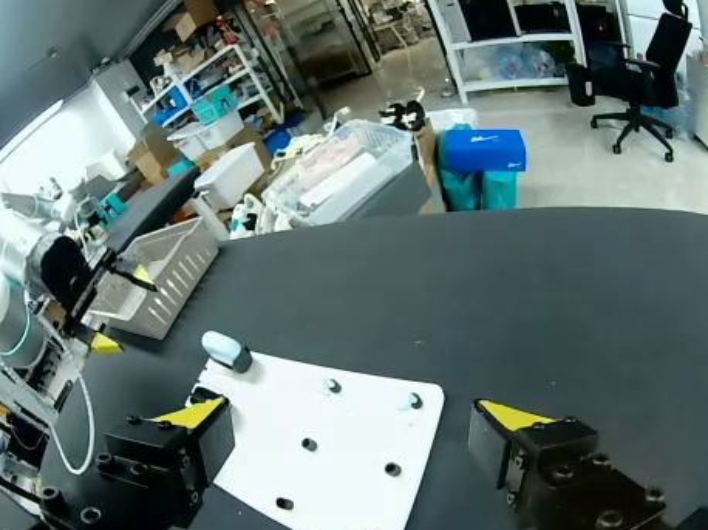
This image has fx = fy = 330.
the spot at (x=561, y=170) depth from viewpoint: 1.54 metres
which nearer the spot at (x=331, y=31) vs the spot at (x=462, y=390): the spot at (x=462, y=390)
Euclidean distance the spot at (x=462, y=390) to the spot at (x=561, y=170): 1.82 metres
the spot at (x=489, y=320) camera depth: 0.29 metres
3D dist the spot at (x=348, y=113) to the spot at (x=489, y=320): 1.29 metres
